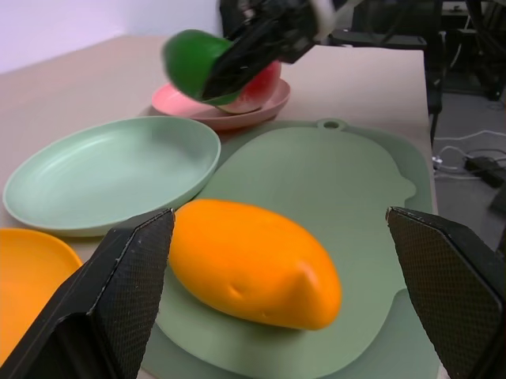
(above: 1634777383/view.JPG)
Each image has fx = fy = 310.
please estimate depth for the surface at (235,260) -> 5.8 in.
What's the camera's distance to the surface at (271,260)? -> 5.6 in from the camera.
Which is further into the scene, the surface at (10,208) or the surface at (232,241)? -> The surface at (10,208) sits farther back.
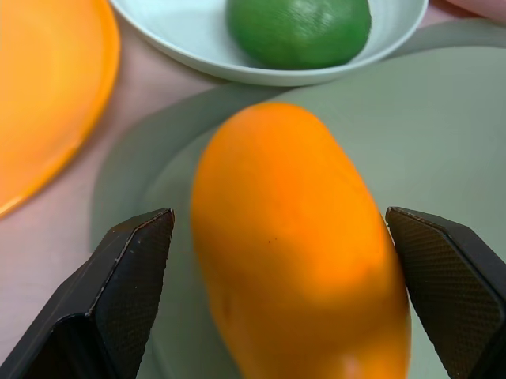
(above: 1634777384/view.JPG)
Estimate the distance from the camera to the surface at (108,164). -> That's 5.8 in.
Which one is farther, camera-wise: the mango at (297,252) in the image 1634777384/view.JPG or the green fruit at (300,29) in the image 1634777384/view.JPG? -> the green fruit
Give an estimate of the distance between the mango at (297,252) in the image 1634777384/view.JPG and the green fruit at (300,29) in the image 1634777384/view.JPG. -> They're about 4.3 in apart.
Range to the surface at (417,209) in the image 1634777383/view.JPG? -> Close to 9.7 in.
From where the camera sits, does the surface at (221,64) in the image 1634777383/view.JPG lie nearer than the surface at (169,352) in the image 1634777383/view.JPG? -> No.
